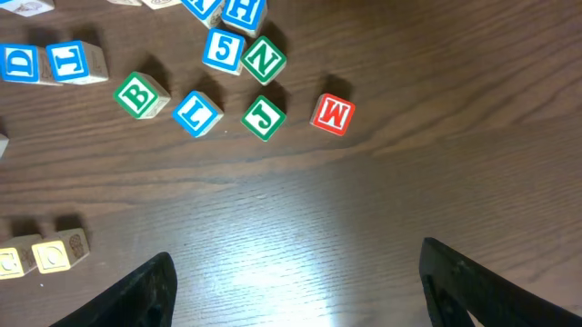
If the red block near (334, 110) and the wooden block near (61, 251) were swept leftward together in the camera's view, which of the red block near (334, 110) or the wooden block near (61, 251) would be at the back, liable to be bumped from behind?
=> the red block
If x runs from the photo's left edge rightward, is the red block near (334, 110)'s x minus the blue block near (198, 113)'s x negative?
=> no
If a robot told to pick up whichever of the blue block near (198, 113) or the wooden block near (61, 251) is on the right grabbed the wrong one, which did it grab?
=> the wooden block
